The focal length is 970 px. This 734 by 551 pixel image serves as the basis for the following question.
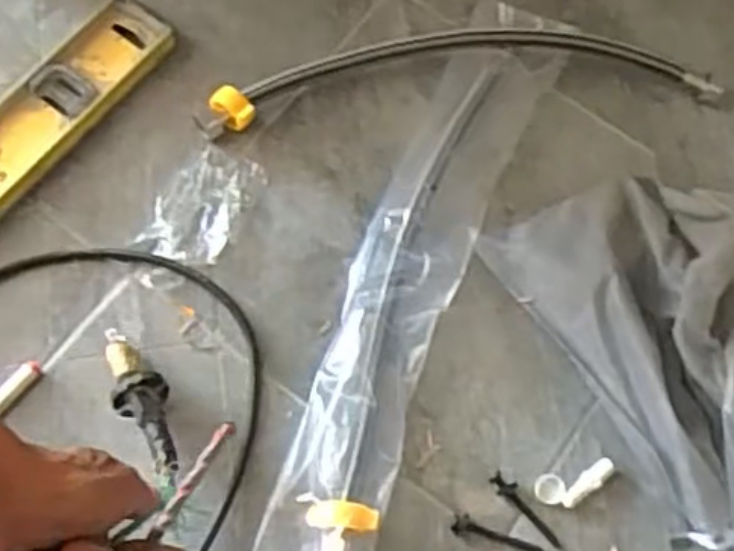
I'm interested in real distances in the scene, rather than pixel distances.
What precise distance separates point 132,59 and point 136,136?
0.062 m

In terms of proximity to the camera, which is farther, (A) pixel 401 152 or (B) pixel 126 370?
(A) pixel 401 152

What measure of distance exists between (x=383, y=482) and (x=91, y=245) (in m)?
0.250

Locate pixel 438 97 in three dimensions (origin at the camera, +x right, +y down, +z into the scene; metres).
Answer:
(0.053, -0.132, 0.717)

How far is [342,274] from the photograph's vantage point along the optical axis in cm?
65.6

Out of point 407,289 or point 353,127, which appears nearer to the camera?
point 407,289

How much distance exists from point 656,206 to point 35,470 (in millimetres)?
421

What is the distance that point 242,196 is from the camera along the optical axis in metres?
0.675

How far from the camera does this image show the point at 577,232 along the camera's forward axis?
64.0 cm

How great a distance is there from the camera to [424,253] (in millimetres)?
633

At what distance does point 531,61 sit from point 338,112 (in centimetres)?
14.8

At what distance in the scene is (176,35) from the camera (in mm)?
711

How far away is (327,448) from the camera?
0.598 metres

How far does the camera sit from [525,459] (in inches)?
24.15

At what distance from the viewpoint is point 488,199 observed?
0.683m

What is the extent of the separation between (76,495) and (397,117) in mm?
365

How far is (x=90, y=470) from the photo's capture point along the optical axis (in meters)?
0.449

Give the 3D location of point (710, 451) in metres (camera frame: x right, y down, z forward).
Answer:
(0.215, 0.110, 0.599)

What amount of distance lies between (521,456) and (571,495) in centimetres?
3.9

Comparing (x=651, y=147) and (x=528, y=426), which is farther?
(x=651, y=147)

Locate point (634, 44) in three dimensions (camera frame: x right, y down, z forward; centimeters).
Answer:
(20.8, -17.9, 74.4)
